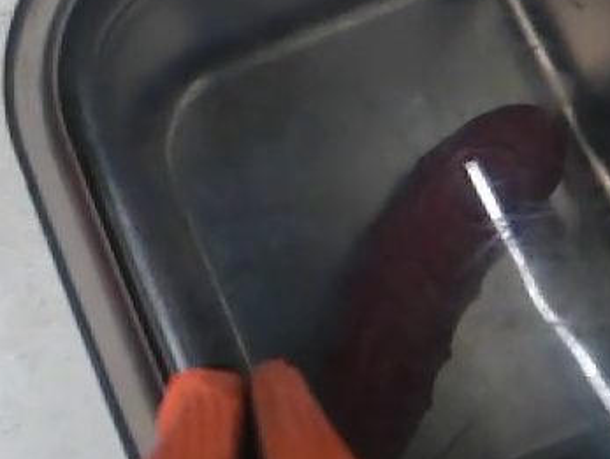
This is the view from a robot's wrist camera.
Q: How far does the spot at (x=326, y=25) lie from the point of view of this shot? Use centimetres.
A: 21.8 cm.
Q: Give me the range from the camera to the spot at (x=44, y=320). Use centimetres.
A: 20.7 cm.
Q: I'd like the distance from the camera to the spot at (x=160, y=257). Use centimetres.
A: 20.8 cm.
Q: Which of these is closer to the viewer: the spot at (x=94, y=32) or the spot at (x=134, y=185)?
A: The spot at (x=94, y=32).
